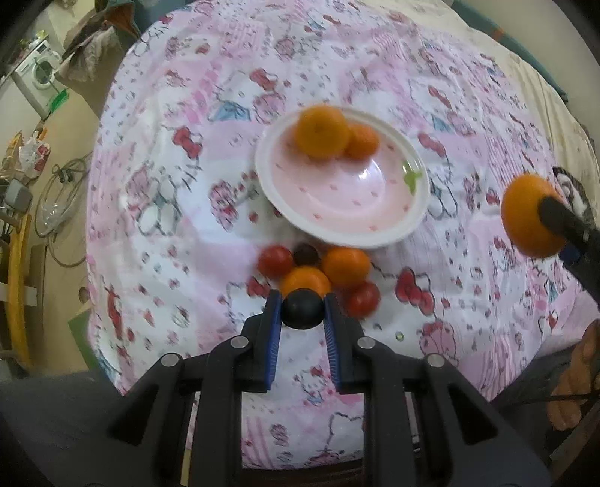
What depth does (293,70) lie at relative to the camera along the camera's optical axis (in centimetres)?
28.6

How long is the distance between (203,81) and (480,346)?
51.1 cm

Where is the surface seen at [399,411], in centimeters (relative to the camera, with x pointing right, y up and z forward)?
(2.6, -4.6, 4.6)

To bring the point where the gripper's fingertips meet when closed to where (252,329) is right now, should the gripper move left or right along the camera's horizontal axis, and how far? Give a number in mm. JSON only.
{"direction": "left", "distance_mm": 20}

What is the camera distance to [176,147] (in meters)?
0.215

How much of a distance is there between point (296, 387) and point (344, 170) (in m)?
0.235

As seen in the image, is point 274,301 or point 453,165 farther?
point 453,165

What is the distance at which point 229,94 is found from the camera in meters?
0.262

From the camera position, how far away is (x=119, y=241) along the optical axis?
7.72 inches

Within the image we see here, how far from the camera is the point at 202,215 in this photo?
211 millimetres

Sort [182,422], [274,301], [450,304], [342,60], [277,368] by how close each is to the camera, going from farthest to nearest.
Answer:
[342,60]
[450,304]
[277,368]
[274,301]
[182,422]

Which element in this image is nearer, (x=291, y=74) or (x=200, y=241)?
(x=200, y=241)

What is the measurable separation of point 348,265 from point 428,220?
0.126 metres

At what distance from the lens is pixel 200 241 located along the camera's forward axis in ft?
0.665

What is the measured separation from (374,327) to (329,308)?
0.128 m

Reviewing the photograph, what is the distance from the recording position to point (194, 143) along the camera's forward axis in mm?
231

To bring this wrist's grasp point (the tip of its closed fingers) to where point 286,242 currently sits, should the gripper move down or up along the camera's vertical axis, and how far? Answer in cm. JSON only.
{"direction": "up", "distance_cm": 3.3}

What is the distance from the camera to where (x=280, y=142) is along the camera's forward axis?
24.8cm

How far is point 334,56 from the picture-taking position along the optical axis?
12.26 inches

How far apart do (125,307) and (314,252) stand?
196 millimetres

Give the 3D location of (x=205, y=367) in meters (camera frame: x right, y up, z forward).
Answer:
(-0.031, -0.042, 0.063)

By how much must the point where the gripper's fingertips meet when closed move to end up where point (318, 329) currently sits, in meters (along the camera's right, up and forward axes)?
(0.016, -0.046, 0.071)

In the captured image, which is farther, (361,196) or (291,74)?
(291,74)

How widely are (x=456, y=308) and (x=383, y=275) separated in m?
0.099

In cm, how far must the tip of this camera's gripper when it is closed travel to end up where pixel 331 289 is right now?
7.6

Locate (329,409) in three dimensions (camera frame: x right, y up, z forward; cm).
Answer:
(2.5, -15.3, 16.7)

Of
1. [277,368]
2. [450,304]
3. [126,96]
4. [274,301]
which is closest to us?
[274,301]
